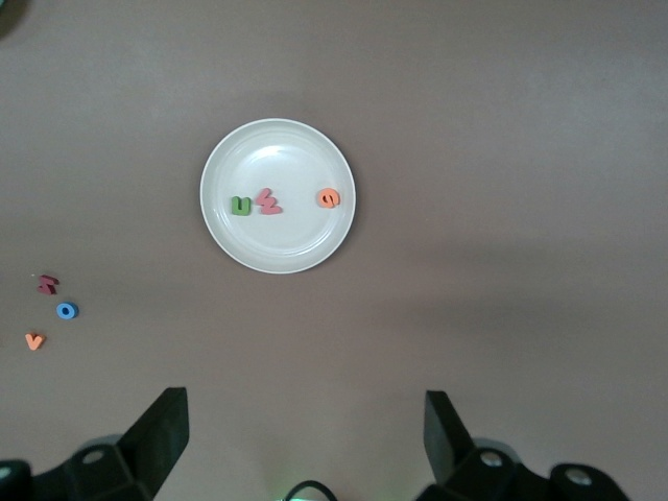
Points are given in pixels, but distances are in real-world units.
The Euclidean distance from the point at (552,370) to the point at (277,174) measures 49 cm.
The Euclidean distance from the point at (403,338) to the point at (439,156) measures 26 cm.
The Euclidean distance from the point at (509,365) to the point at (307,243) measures 35 cm.
